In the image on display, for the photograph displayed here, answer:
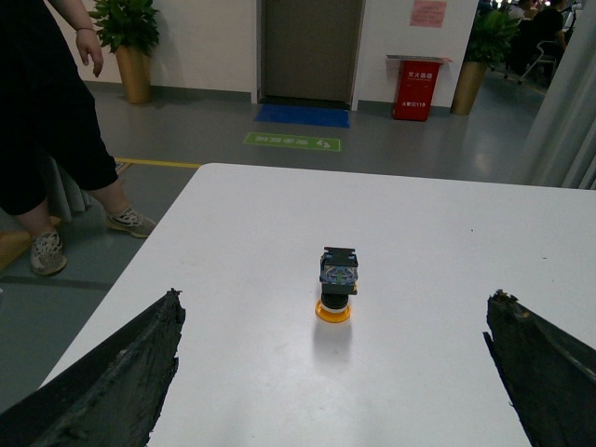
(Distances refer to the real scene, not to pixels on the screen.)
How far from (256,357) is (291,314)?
0.07 meters

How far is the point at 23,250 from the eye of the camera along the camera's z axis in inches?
58.46

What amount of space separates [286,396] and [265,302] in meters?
0.12

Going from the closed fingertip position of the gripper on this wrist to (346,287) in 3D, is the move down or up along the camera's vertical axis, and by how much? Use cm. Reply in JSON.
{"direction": "down", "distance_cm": 3.5}

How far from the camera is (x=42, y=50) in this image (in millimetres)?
1091

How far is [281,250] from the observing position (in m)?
0.50

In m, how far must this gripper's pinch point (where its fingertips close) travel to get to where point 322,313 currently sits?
0.30

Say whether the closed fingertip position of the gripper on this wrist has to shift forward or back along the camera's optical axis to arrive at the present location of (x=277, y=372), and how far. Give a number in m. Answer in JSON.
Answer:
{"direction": "forward", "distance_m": 0.228}

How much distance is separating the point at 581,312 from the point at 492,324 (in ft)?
1.38

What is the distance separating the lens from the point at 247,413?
0.29 m

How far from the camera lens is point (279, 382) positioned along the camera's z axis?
32.1 centimetres

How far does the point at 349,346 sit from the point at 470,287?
0.607ft

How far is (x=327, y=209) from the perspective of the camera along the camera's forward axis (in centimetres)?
60.6

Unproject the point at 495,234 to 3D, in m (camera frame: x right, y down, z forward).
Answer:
(0.297, 0.007, 0.554)

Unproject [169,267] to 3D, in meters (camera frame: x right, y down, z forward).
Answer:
(-0.161, 0.048, 0.464)

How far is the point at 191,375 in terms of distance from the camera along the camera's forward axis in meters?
0.33

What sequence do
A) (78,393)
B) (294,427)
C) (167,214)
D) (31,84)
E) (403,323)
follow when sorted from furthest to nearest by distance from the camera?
(31,84) → (167,214) → (403,323) → (294,427) → (78,393)

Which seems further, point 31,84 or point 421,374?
point 31,84

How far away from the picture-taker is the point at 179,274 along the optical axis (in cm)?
45.3

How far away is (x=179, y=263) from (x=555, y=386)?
445 mm

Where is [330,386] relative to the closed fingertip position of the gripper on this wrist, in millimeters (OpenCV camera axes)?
(19, 113, 216)

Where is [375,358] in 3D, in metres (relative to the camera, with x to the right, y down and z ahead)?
(0.073, 0.120, 0.346)

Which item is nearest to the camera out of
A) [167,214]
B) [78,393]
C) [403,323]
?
[78,393]

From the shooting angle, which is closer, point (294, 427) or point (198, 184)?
point (294, 427)

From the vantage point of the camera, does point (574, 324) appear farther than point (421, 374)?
Yes

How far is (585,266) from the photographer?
48.6 cm
